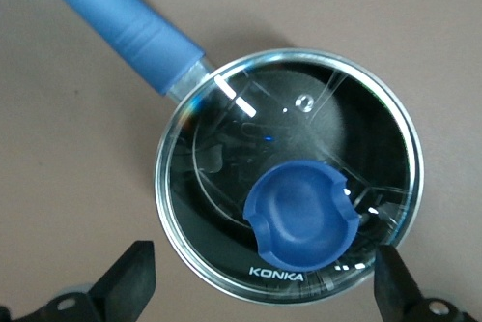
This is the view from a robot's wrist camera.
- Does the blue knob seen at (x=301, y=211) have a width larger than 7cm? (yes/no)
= no
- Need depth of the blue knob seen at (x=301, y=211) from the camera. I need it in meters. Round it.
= 0.20
